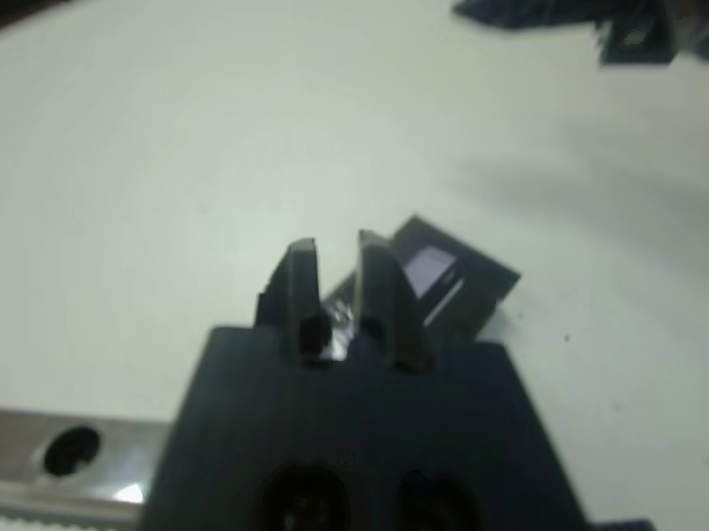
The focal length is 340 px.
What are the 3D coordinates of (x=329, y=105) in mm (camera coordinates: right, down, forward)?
(-19, -122, 261)

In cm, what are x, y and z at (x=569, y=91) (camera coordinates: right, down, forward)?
(15.9, -12.9, 26.3)

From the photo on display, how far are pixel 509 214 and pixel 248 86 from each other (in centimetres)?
22.5

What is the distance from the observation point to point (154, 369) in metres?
0.151

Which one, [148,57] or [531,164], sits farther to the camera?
[148,57]

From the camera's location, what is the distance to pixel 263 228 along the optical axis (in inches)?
7.69

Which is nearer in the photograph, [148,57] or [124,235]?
[124,235]

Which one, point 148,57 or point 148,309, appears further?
point 148,57

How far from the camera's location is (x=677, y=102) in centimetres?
25.1

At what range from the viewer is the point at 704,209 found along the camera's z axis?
0.192 metres

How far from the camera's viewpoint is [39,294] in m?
0.172

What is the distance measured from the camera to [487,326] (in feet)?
0.517

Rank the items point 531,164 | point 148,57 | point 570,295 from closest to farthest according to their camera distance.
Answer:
point 570,295, point 531,164, point 148,57

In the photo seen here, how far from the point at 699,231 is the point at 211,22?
43.3 centimetres

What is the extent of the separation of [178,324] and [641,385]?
204mm

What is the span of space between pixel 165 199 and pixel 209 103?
0.337ft

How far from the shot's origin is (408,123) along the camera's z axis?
249mm

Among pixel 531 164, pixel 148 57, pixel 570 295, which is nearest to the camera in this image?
pixel 570 295

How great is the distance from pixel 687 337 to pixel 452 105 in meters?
0.198

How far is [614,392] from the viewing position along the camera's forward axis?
0.461 ft

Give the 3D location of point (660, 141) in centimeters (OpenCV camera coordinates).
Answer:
(19.6, -7.9, 22.6)

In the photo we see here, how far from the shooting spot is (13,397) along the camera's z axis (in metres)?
0.144

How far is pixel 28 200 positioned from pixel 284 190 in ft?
0.548
